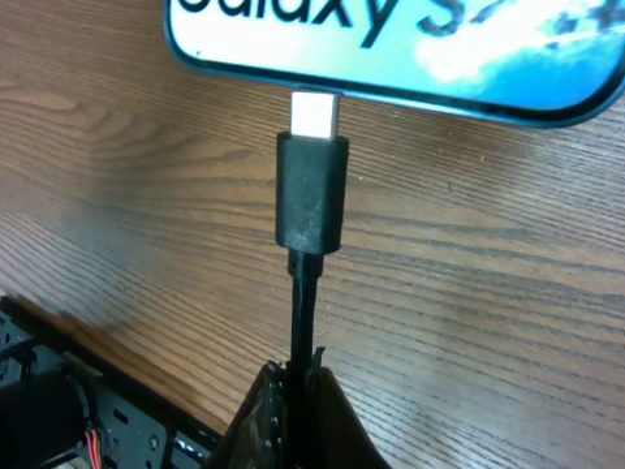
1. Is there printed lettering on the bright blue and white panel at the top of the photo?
Yes, there is.
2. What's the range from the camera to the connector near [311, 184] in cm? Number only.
8.0
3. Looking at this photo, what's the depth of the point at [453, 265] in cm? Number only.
23.8
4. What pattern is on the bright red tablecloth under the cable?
There's no red tablecloth; the surface is brown wood grain.
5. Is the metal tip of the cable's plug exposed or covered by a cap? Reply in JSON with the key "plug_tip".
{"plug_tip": "exposed"}
